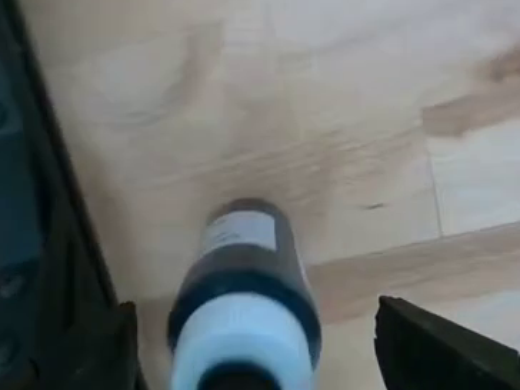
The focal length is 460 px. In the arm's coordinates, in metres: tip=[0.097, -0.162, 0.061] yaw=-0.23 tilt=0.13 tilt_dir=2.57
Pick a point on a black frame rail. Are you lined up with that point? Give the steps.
Black frame rail: pixel (22, 240)
Going straight down, the gripper lands at: (252, 311)
Error right in the picture ≈ -0.078 m
Error up in the picture ≈ 0.002 m
Picture right, in the arm's axes = (cos(yaw), sin(yaw)) = (cos(-0.23), sin(-0.23)) = (0.974, -0.228)
Picture up, in the arm's axes = (-sin(yaw), cos(yaw)) = (0.228, 0.974)
Move = error right × picture right + error up × picture up = -0.078 × (0.974, -0.228) + 0.002 × (0.228, 0.974) = (-0.076, 0.020) m
New position = tip + move = (0.097, -0.162) + (-0.076, 0.020) = (0.021, -0.142) m
Length of the move = √((-0.076)² + 0.020²) = 0.079 m
Lined up (within 0.02 m)? 0.079 ≥ 0.02, so no
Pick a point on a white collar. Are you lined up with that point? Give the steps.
White collar: pixel (245, 312)
Going straight down, the gripper lands at: (252, 311)
Error right in the picture ≈ -0.001 m
Error up in the picture ≈ 0.009 m
Picture right, in the arm's axes = (cos(yaw), sin(yaw)) = (cos(-0.23), sin(-0.23)) = (0.974, -0.228)
Picture up, in the arm's axes = (-sin(yaw), cos(yaw)) = (0.228, 0.974)
Move = error right × picture right + error up × picture up = -0.001 × (0.974, -0.228) + 0.009 × (0.228, 0.974) = (0.001, 0.009) m
New position = tip + move = (0.097, -0.162) + (0.001, 0.009) = (0.098, -0.153) m
Length of the move = √(0.001² + 0.009²) = 0.009 m
Lined up (within 0.02 m)? 0.009 < 0.02, so yes
